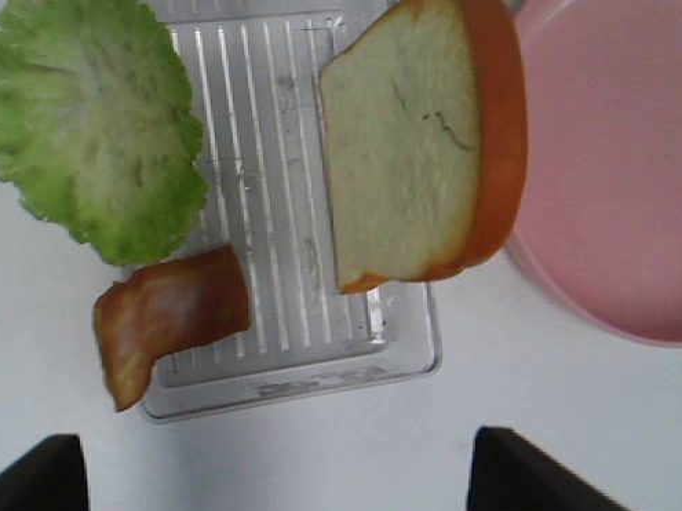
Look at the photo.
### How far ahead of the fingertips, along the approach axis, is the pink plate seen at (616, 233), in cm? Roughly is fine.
It's 25cm.

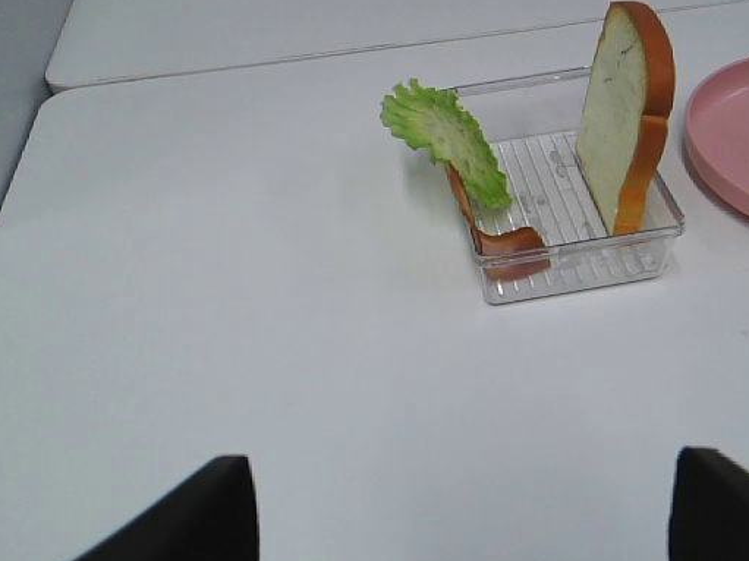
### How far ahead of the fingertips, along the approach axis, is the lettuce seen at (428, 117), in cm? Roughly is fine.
It's 43cm.

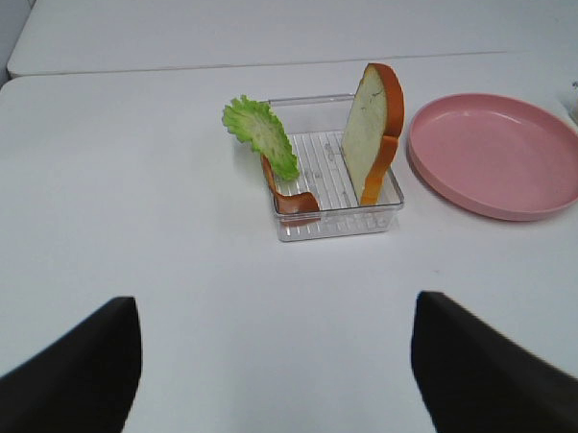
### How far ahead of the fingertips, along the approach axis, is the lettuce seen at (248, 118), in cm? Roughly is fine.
It's 43cm.

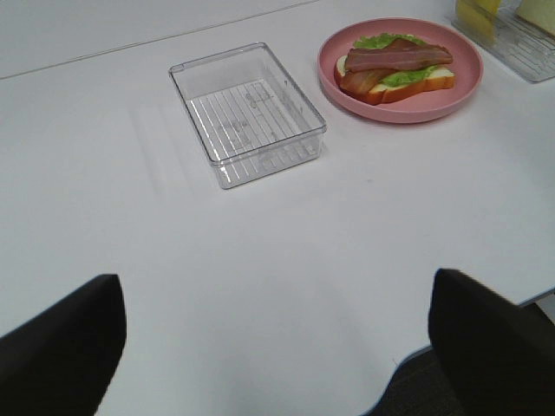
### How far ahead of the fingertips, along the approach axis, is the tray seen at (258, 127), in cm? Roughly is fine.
It's 43cm.

